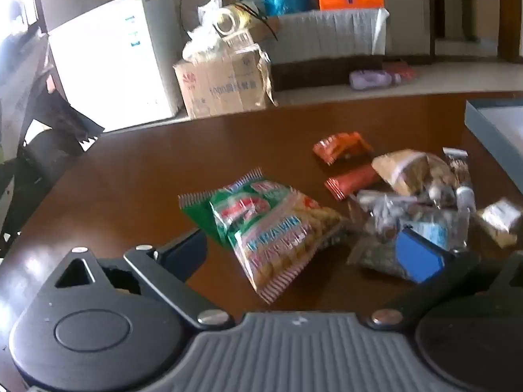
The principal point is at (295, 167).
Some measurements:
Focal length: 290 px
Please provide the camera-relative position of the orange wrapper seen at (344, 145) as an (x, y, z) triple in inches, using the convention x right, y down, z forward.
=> (2.3, -0.9, 15.1)
